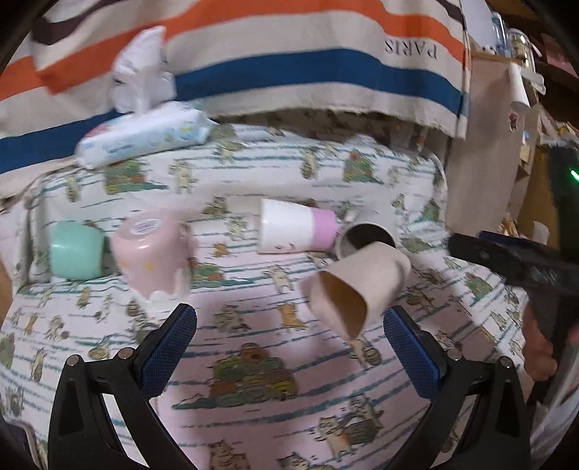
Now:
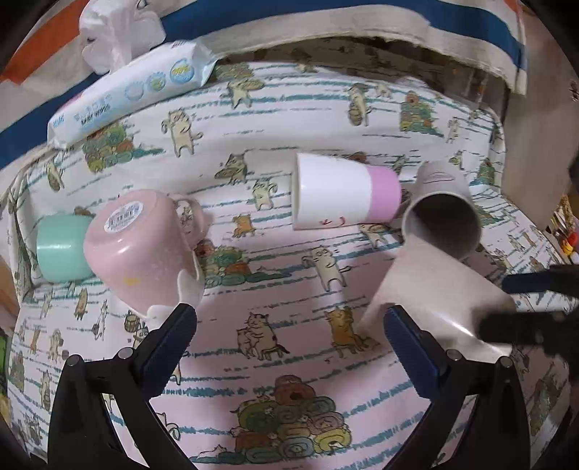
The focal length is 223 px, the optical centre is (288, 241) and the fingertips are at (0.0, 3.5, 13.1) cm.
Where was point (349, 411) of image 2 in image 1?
[295, 368]
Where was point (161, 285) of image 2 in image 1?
[166, 275]
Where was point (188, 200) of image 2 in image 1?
[185, 225]
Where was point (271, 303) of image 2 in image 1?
[239, 299]
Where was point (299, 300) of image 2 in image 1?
[259, 297]
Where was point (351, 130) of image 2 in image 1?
[304, 182]
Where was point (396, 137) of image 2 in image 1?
[341, 187]
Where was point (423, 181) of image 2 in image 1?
[357, 218]
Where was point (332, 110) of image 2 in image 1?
[290, 167]
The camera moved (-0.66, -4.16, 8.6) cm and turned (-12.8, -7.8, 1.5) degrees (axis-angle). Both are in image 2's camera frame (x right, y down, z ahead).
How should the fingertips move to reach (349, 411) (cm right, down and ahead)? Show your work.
Match in image 1: (295, 368)
Lens distortion: too large to triangulate
Depth by eye ≈ 11.5 cm
Right of the camera ≈ 4.2 cm
Down from the camera ≈ 11.6 cm
Offset = (right, down, depth) - fingertips = (4.2, 11.6, 11.5) - (0.0, 3.5, 13.1) = (4.2, 8.1, -1.6) cm
Between the fingers? no
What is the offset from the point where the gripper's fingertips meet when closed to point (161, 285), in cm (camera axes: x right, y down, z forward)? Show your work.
Match in image 1: (166, 275)
Lens distortion: large, but it has little effect on this depth
Without the rotation = (166, 275) rotated by (12.8, 7.8, -1.5) degrees = (204, 227)
Disparity in y = 227 - 285 = -58 px
Pixels from centre = 227 - 241 = -14 px
Depth = (focal length × move down - pixels from centre × move ahead) / disparity = (223 × (-4.16) - (-14) × 8.6) / (-58) = (-927.68 - (-120.4)) / (-58) = -807.28 / (-58) = 13.9 cm
Right of the camera ≈ -9.1 cm
Down from the camera ≈ 3.2 cm
Offset = (right, down, depth) - fingertips = (-9.1, 3.2, 13.9) - (0.0, 3.5, 13.1) = (-9.1, -0.3, 0.8) cm
Between the fingers? no
